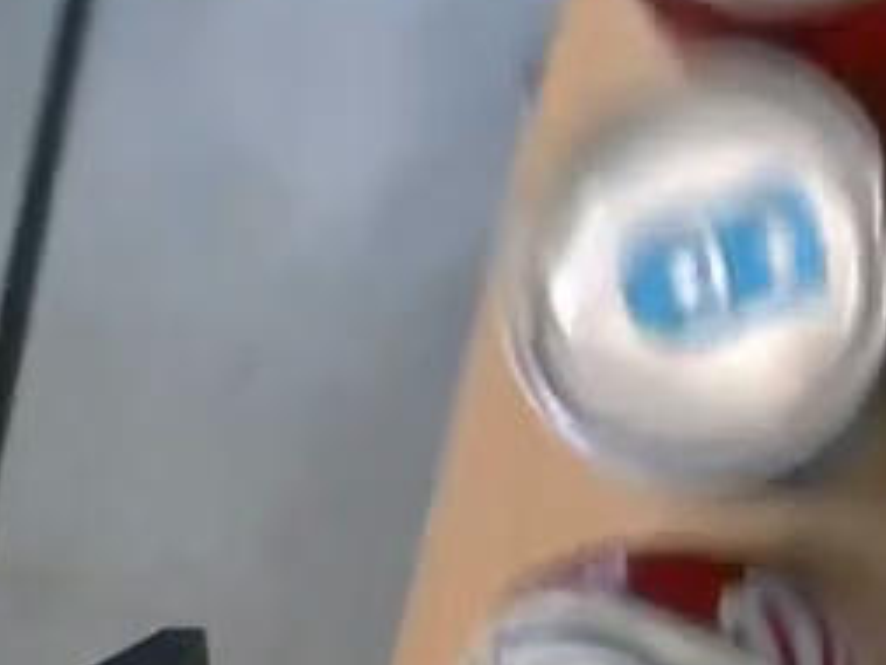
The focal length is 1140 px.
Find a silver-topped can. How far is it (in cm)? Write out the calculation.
Pixel: (698, 257)
Endpoints: (689, 84), (710, 489)
Apparent span = √((710 − 689)² + (489 − 84)²) = 406 px
Actual span ≈ 4.9 cm
Distance = focal length × actual span / apparent span = 1140 × 4.9 / 406 = 13.8 cm
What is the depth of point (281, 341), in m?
1.505
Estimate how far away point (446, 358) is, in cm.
138.6
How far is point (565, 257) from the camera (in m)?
0.141
